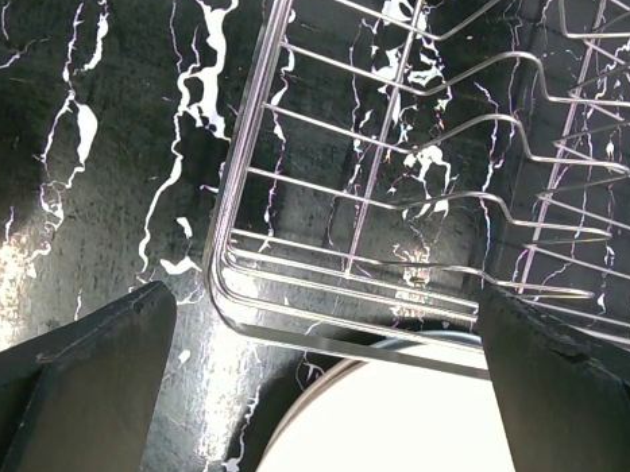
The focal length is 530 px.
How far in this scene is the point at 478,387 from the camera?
0.313 m

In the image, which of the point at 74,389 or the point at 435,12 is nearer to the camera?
the point at 74,389

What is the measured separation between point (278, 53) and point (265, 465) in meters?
0.211

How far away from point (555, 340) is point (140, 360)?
3.58 inches

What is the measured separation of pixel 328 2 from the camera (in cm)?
27.3

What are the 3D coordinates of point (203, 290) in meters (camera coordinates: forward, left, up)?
(0.276, 0.058, -0.028)

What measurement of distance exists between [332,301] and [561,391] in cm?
20.5

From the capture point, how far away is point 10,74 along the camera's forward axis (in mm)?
237

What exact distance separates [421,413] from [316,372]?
6.6 centimetres

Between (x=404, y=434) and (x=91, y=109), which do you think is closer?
(x=91, y=109)

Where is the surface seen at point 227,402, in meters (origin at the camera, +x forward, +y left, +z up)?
(0.288, 0.048, -0.091)

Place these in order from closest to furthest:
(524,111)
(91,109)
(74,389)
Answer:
(74,389)
(91,109)
(524,111)

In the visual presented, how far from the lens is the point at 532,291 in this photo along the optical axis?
33.8 centimetres

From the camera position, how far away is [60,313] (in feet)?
0.844

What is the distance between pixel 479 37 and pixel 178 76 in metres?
0.172

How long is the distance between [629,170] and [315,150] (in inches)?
8.73

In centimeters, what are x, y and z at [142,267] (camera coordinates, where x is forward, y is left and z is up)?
(26.5, 8.6, -1.6)

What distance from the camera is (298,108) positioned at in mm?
277

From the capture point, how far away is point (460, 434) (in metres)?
0.315

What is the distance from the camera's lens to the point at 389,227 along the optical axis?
30.1cm

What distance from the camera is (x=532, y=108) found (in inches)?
12.54

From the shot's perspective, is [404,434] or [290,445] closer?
[290,445]

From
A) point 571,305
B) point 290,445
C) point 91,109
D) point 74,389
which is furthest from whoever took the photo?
point 571,305
